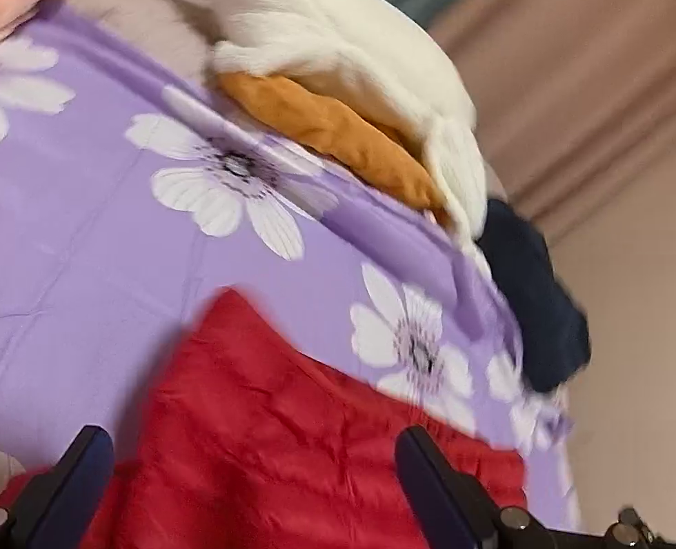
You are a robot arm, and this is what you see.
* **deeper object, pixel (84, 100) vs pixel (565, 165):** pixel (565, 165)
* **range to pixel (577, 496):** 0.898 m
* **3D dist pixel (36, 167) to pixel (139, 423):** 0.203 m
* **pixel (64, 252) distance from viewpoint:** 0.230 m
* **nearest pick (pixel (36, 167), pixel (549, 228)):** pixel (36, 167)
* **pixel (139, 423) observed depth:** 0.208 m
